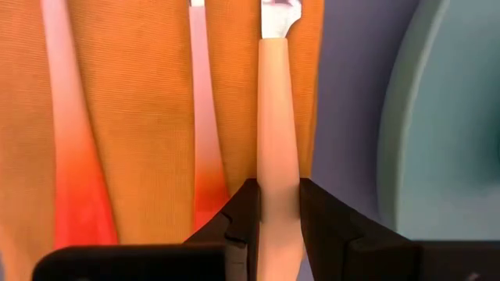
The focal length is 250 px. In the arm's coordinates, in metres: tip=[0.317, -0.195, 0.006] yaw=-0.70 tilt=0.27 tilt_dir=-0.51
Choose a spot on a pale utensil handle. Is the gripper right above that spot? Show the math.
Pale utensil handle: pixel (277, 117)
Where the gripper would land: (275, 186)
Offset right in the image ≈ -0.002 m
Offset up in the image ≈ 0.031 m
Image right, in the arm's axes = (cos(yaw), sin(yaw)) = (cos(-0.70), sin(-0.70)) = (0.765, -0.644)
Image up, in the arm's axes = (-sin(yaw), cos(yaw)) = (0.644, 0.765)
Move = offset right · image right + offset up · image up = -0.002 · (0.765, -0.644) + 0.031 · (0.644, 0.765) = (0.018, 0.025) m
Target = tip + move = (0.317, -0.195) + (0.018, 0.025) = (0.335, -0.170) m
Length of the move = √(0.018² + 0.025²) = 0.031 m
Lined up (within 0.02 m)? 0.031 ≥ 0.02, so no
